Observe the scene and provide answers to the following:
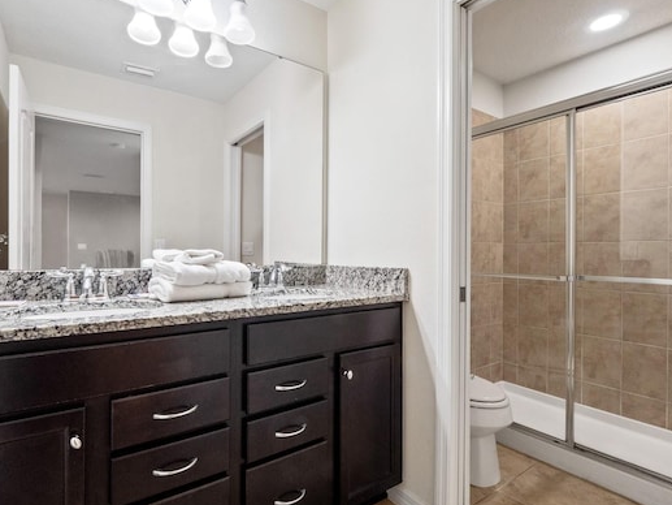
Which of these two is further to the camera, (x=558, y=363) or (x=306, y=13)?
(x=558, y=363)

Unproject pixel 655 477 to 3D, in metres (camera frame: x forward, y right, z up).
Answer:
(1.74, 1.34, -0.95)

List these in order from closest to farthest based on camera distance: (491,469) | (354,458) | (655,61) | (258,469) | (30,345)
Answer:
(30,345) → (258,469) → (354,458) → (491,469) → (655,61)

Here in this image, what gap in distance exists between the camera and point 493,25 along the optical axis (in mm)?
2218

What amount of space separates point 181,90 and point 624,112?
242cm

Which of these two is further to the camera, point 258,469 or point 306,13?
point 306,13

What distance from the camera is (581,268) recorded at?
247 cm

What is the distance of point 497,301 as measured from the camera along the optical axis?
2.86 metres

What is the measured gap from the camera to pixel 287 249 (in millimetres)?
1996

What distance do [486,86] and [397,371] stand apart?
2225mm

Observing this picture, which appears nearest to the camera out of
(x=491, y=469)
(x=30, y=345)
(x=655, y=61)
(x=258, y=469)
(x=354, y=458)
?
(x=30, y=345)

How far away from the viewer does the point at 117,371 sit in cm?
93

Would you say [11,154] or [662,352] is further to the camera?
[662,352]

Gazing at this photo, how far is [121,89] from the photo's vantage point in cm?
152

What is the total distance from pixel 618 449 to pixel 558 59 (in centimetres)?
228

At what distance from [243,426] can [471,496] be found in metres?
1.18

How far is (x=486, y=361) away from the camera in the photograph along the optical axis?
284 cm

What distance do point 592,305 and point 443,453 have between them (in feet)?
5.23

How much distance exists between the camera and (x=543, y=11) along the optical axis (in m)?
2.08

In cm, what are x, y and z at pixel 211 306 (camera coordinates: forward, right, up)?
(119, -40, -17)

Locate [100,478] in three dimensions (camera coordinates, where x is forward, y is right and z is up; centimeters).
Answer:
(91, -58, -56)

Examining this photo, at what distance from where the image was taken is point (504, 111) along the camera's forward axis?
2929 mm

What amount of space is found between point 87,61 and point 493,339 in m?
2.88
